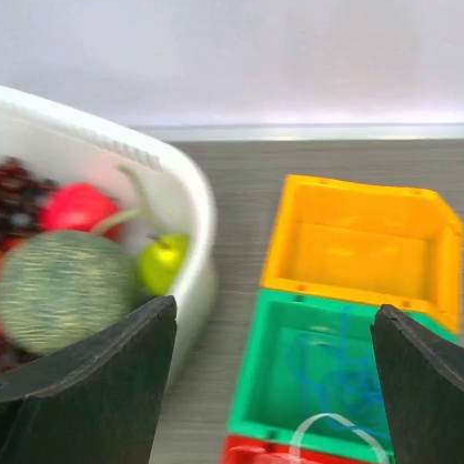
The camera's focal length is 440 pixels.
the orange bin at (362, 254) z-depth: 18.4 inches
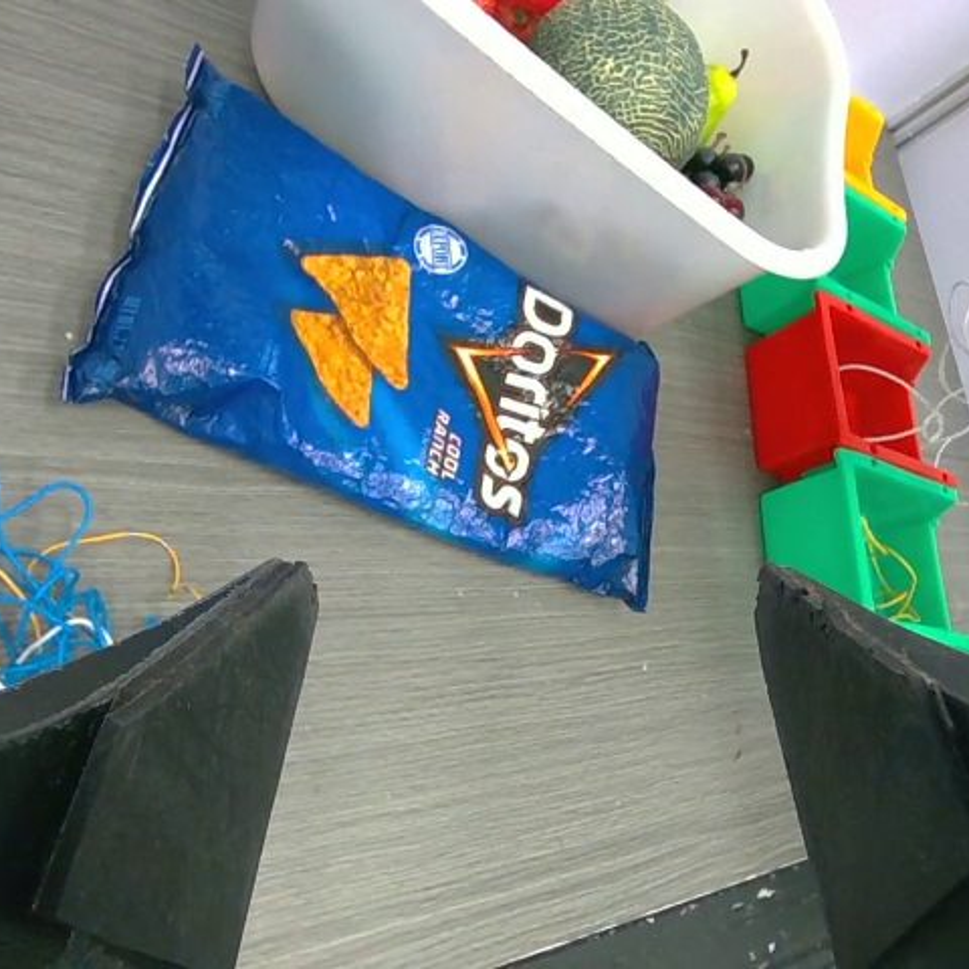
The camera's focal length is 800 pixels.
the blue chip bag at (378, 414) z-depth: 14.9 inches
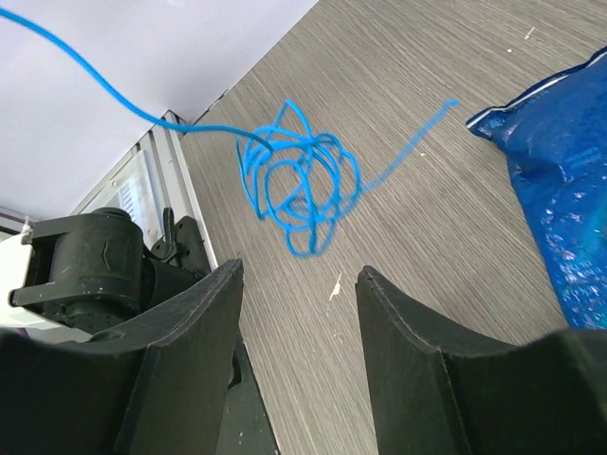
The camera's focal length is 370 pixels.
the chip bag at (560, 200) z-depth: 7.9 inches
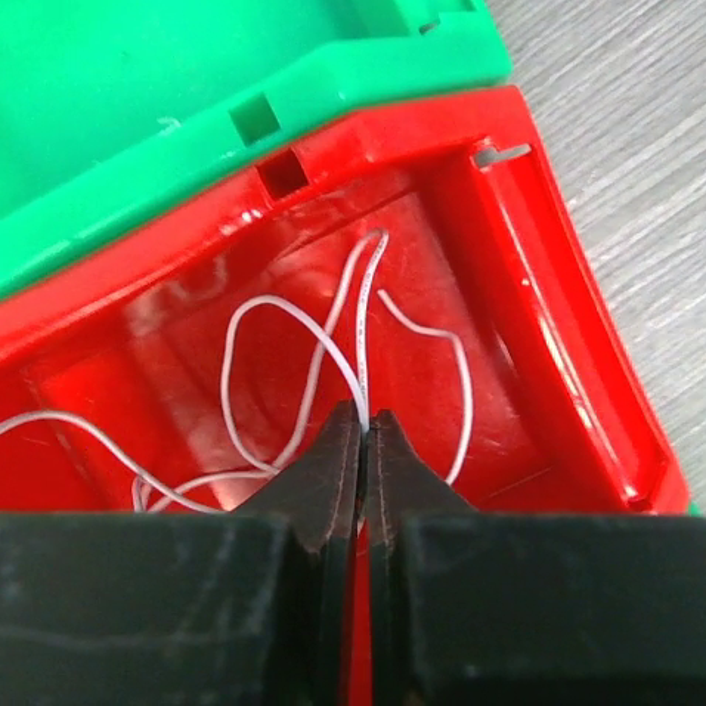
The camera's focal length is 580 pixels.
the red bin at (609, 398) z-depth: 5.7 inches
